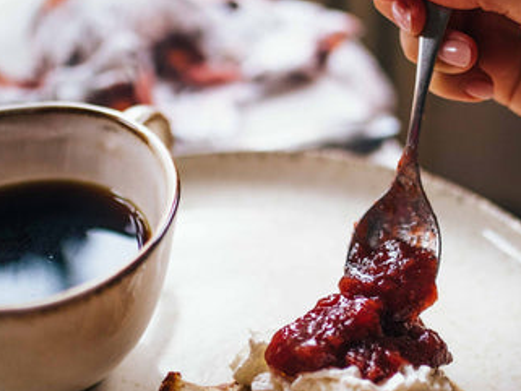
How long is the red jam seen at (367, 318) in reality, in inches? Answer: about 2.6 inches
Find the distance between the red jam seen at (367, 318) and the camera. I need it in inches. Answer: about 16.2 inches
